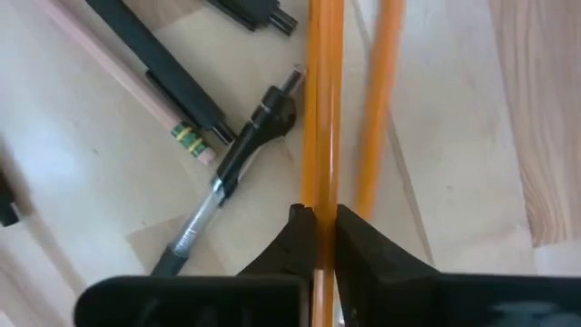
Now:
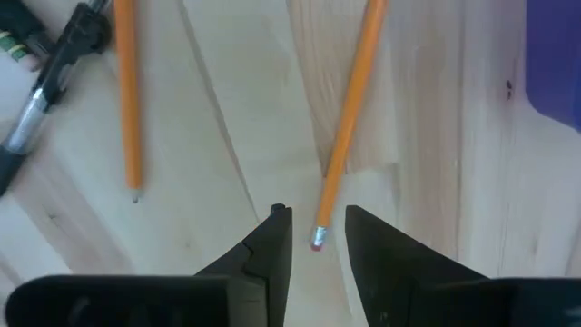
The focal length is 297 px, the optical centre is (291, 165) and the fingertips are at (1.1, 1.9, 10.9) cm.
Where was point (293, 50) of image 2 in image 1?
[503, 101]
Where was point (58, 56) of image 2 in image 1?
[244, 143]
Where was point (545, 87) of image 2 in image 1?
out of view
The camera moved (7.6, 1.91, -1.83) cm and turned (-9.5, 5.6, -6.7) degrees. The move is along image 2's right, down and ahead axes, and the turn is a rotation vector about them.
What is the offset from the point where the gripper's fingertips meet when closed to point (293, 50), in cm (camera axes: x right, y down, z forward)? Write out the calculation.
Same point in image 1: (503, 101)
Lens distortion: small
With the camera's turn undone = (503, 101) rotated by (9.5, -5.6, 6.7) degrees = (478, 77)
Shift in x = 478 - 293 = 185 px
Pixels from centre = 478 - 291 = 187 px
Depth = (focal length * move right - pixels from centre * move ahead) / shift = (297 * 7.6 - 187 * (-1.83)) / 185 = (2257.2 - (-342.21)) / 185 = 2599.41 / 185 = 14.1 cm
Right of the camera = (x - centre x) * depth / focal length = (293 - 291) * 14.1 / 297 = 0.1 cm
Down from the camera = (y - centre y) * depth / focal length = (50 - 165) * 14.1 / 297 = -5.5 cm
Offset = (right, down, depth) - fingertips = (0.1, -5.5, 14.1) - (1.1, 1.9, 10.9) = (-1.0, -7.4, 3.2) cm
Would the fingertips close on that exact spot? no
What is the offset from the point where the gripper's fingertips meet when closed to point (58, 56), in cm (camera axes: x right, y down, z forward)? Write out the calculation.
Same point in image 1: (244, 143)
Lens distortion: small
With the camera's turn undone = (244, 143) rotated by (9.5, -5.6, 6.7) degrees = (218, 84)
Shift in x = 218 - 58 = 160 px
Pixels from centre = 218 - 291 = -73 px
Depth = (focal length * move right - pixels from centre * move ahead) / shift = (297 * 7.6 - (-73) * (-1.83)) / 160 = (2257.2 - 133.59) / 160 = 2123.61 / 160 = 13.3 cm
Right of the camera ~ -10.6 cm
Down from the camera ~ -4.9 cm
Offset = (right, down, depth) - fingertips = (-10.6, -4.9, 13.3) - (1.1, 1.9, 10.9) = (-11.7, -6.8, 2.4) cm
Would the fingertips close on that exact spot? no
